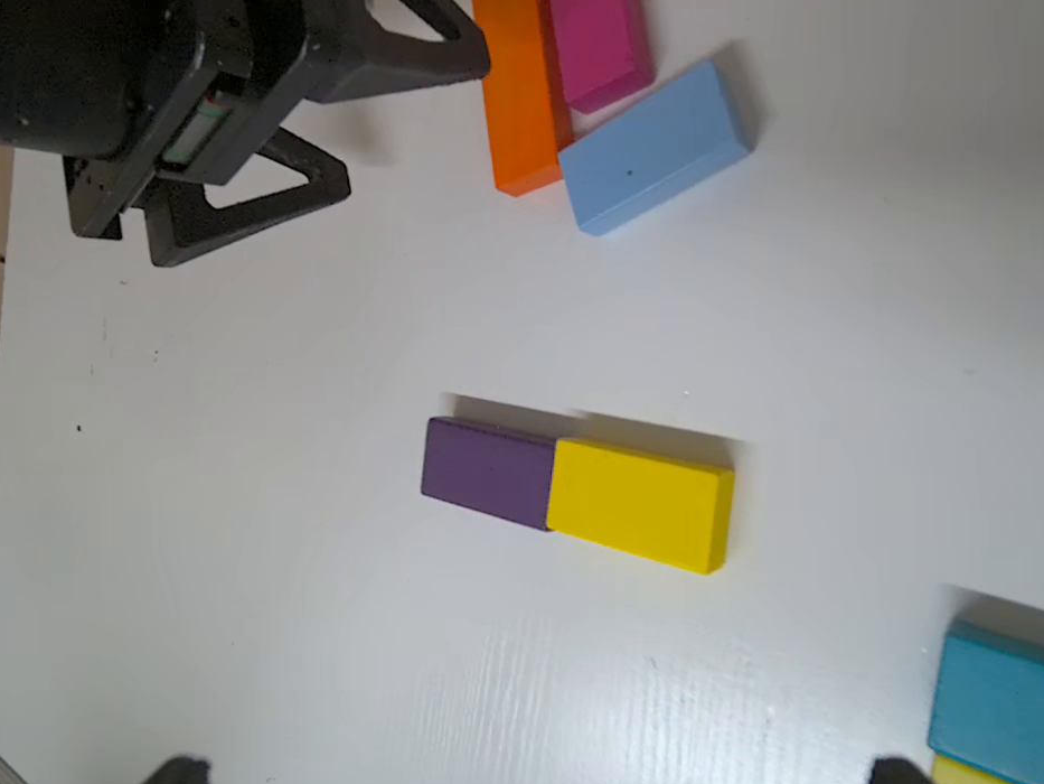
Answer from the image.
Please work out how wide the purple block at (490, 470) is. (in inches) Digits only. 1.1
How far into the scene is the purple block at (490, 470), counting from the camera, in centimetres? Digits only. 27.6
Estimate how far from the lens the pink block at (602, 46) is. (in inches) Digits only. 10.0
